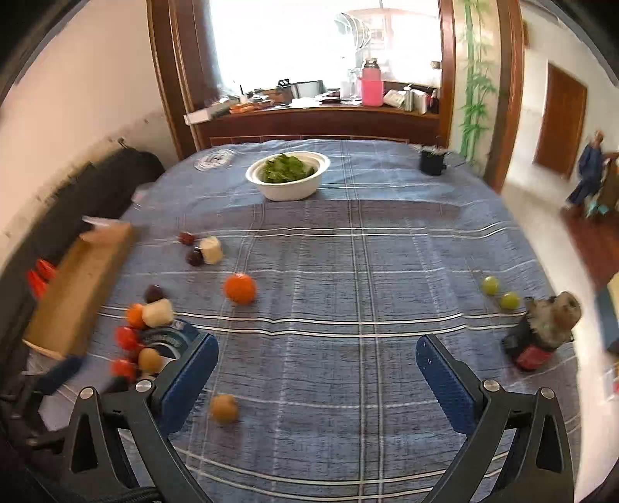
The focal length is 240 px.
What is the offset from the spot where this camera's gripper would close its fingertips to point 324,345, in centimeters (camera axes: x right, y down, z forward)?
(0.8, 4.0, 9.3)

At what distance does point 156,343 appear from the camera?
0.753ft

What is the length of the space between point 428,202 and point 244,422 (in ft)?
1.305

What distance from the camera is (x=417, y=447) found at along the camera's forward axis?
142mm

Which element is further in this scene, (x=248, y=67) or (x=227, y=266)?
(x=248, y=67)

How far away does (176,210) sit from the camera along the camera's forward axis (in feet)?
1.449

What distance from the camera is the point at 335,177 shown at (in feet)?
1.527

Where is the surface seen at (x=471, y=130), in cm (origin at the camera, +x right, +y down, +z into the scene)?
(61.0, -53.2, 67.1)

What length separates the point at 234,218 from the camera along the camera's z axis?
0.383 metres

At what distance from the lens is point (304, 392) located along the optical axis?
189mm

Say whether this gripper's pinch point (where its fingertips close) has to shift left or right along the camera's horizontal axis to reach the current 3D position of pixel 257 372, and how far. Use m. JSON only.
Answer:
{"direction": "left", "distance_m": 0.057}

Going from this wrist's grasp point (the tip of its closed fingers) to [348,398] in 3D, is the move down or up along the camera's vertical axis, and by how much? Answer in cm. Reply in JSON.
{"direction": "down", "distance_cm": 7.8}

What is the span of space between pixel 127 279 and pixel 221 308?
0.214 meters

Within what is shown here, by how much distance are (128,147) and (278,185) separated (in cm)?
128.0

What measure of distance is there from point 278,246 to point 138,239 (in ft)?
1.032

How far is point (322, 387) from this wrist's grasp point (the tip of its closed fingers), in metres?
0.094

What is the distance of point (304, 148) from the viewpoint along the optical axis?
0.583 metres

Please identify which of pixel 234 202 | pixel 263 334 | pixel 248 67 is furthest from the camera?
pixel 248 67

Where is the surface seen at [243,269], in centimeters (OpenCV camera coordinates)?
(-9.4, 0.5, 30.3)

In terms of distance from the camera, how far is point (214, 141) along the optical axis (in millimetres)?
1054

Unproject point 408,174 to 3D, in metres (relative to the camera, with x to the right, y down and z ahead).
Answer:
(0.203, -0.200, 0.464)

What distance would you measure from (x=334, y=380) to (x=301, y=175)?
318 mm

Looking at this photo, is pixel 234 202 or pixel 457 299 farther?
pixel 234 202

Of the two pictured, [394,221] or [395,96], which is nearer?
[394,221]

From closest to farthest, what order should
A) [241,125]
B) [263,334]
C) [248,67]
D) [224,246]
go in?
[263,334] < [224,246] < [241,125] < [248,67]

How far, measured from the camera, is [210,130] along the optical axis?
39.70 inches

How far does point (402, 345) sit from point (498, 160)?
33.53 inches
